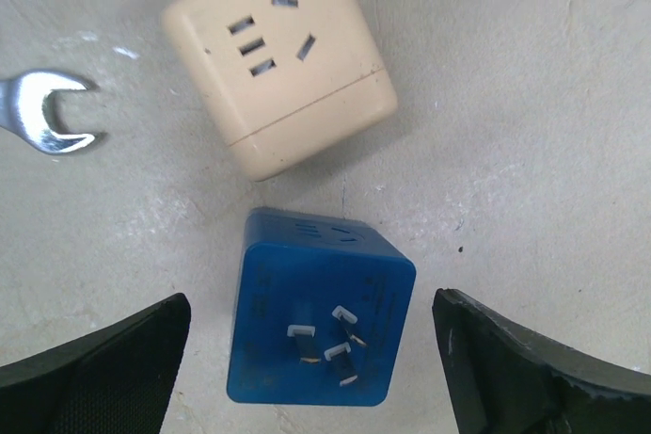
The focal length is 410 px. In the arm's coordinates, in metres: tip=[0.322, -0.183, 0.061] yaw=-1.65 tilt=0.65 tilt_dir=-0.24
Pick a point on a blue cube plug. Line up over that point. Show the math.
Blue cube plug: at (315, 311)
Going straight down, the gripper lands at: (317, 295)
Error right in the image ≈ -0.001 m
Error up in the image ≈ 0.000 m
Image right, in the arm's axes = (cos(yaw), sin(yaw)) = (cos(-1.65), sin(-1.65)) = (-0.079, -0.997)
Image up, in the arm's axes = (-sin(yaw), cos(yaw)) = (0.997, -0.079)
Move = error right · image right + error up · image up = -0.001 · (-0.079, -0.997) + 0.000 · (0.997, -0.079) = (0.000, 0.001) m
New position = tip + move = (0.322, -0.183) + (0.000, 0.001) = (0.322, -0.182) m
Length of the move = √(0.000² + 0.001²) = 0.001 m
Lined up already (within 0.02 m)? 0.001 < 0.02, so yes
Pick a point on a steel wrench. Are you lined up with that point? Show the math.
Steel wrench: at (19, 104)
Going straight down, the gripper lands at: (317, 295)
Error right in the image ≈ -0.114 m
Error up in the image ≈ 0.069 m
Image right, in the arm's axes = (cos(yaw), sin(yaw)) = (cos(-1.65), sin(-1.65)) = (-0.079, -0.997)
Image up, in the arm's axes = (-sin(yaw), cos(yaw)) = (0.997, -0.079)
Move = error right · image right + error up · image up = -0.114 · (-0.079, -0.997) + 0.069 · (0.997, -0.079) = (0.078, 0.108) m
New position = tip + move = (0.322, -0.183) + (0.078, 0.108) = (0.400, -0.075) m
Length of the move = √(0.078² + 0.108²) = 0.133 m
Lined up (within 0.02 m)? 0.133 ≥ 0.02, so no
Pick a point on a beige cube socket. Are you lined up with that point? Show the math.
Beige cube socket: at (282, 80)
Going straight down, the gripper lands at: (317, 295)
Error right in the image ≈ -0.011 m
Error up in the image ≈ 0.072 m
Image right, in the arm's axes = (cos(yaw), sin(yaw)) = (cos(-1.65), sin(-1.65)) = (-0.079, -0.997)
Image up, in the arm's axes = (-sin(yaw), cos(yaw)) = (0.997, -0.079)
Move = error right · image right + error up · image up = -0.011 · (-0.079, -0.997) + 0.072 · (0.997, -0.079) = (0.073, 0.005) m
New position = tip + move = (0.322, -0.183) + (0.073, 0.005) = (0.395, -0.178) m
Length of the move = √(0.073² + 0.005²) = 0.073 m
Lined up (within 0.02 m)? 0.073 ≥ 0.02, so no
